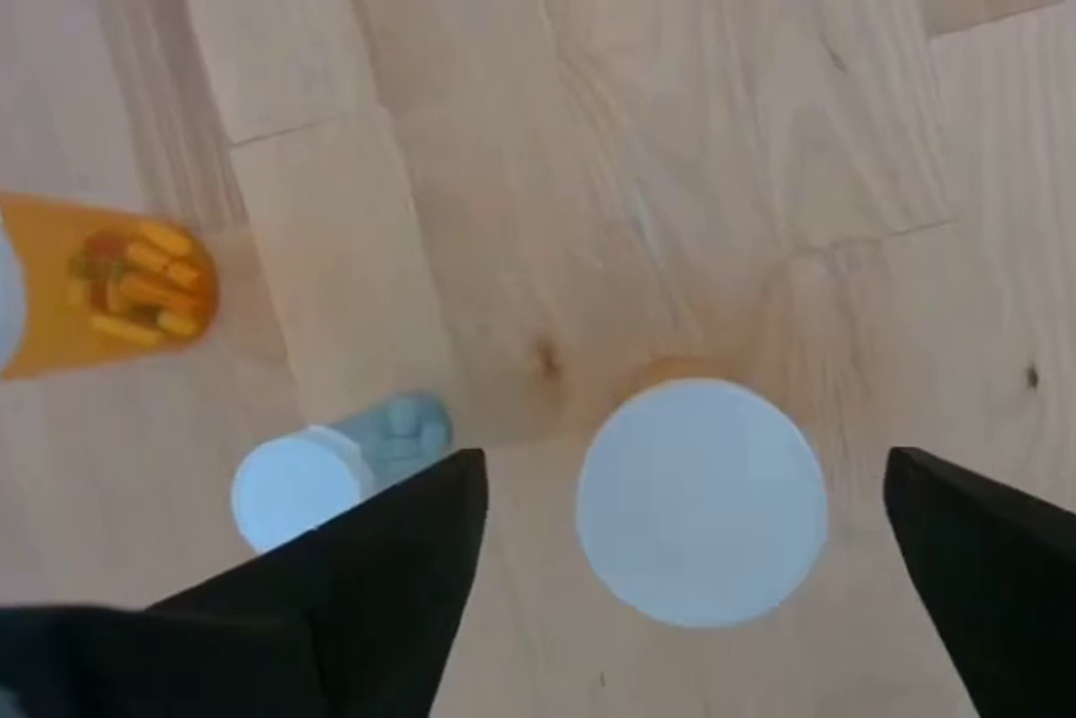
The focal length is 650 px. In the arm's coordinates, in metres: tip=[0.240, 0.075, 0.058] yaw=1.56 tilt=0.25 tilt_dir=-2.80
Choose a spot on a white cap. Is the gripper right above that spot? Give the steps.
White cap: pixel (704, 497)
Going straight down, the gripper lands at: (684, 468)
Error right in the picture ≈ 0.004 m
Error up in the picture ≈ -0.006 m
Picture right, in the arm's axes = (cos(yaw), sin(yaw)) = (cos(1.56), sin(1.56)) = (0.011, 1.000)
Picture up, in the arm's axes = (-sin(yaw), cos(yaw)) = (-1.000, 0.011)
Move = error right · picture right + error up · picture up = 0.004 · (0.011, 1.000) + (-0.006) · (-1.000, 0.011) = (0.006, 0.004) m
New position = tip + move = (0.240, 0.075) + (0.006, 0.004) = (0.246, 0.079) m
Distance to move = √(0.006² + 0.004²) = 0.007 m
Lined up (within 0.02 m)? 0.007 < 0.02, so yes
